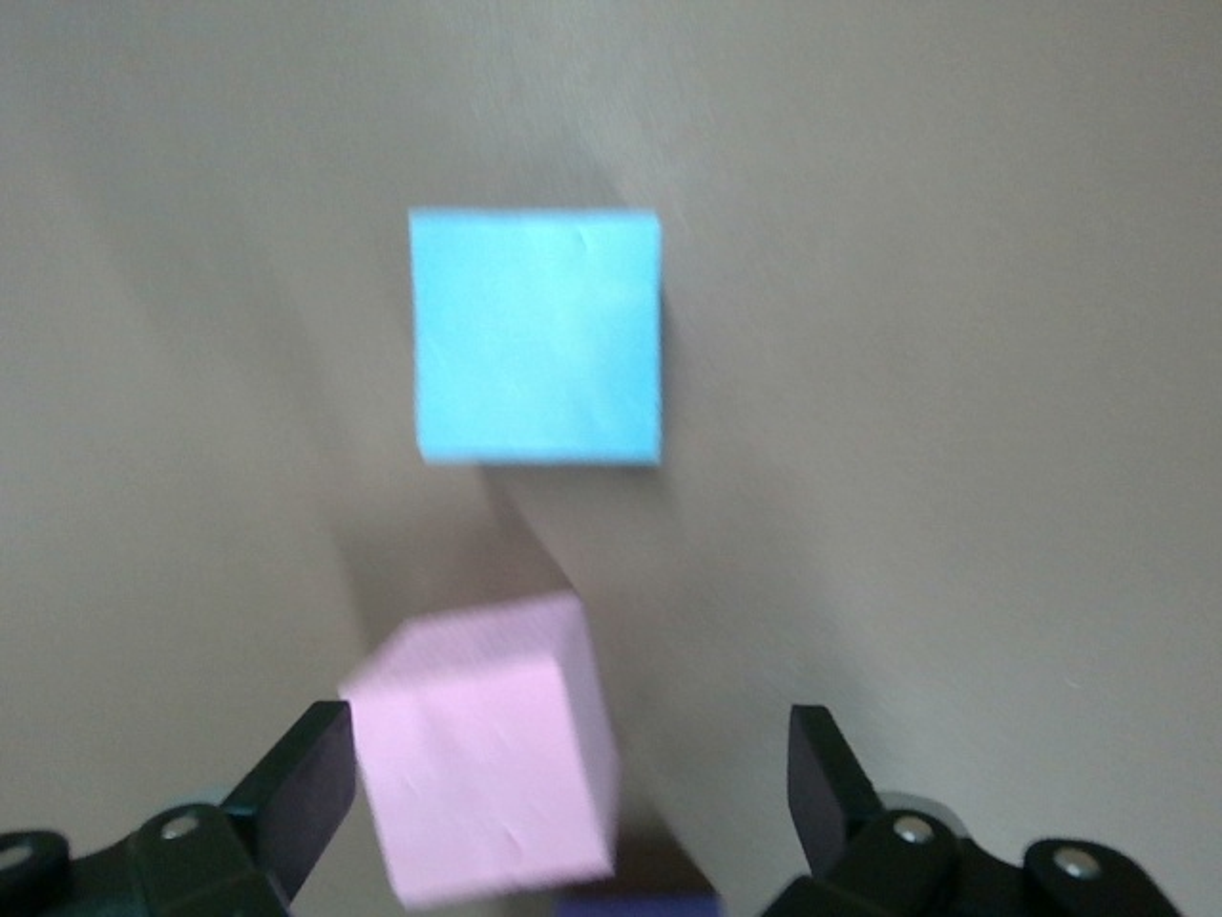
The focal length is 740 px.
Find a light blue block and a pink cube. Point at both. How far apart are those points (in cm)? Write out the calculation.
Light blue block: at (537, 300), depth ≈ 18.3 cm
Pink cube: at (485, 744), depth ≈ 19.6 cm
Difference in the image plane ≈ 11.6 cm
Depth difference = 19.6 - 18.3 = 1.3 cm
Total distance = sqrt(difference in the image plane^2 + depth difference^2) = sqrt(11.6^2 + 1.3^2) = 11.7 cm
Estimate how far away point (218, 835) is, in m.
0.10
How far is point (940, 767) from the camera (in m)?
0.26
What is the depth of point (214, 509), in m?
0.25
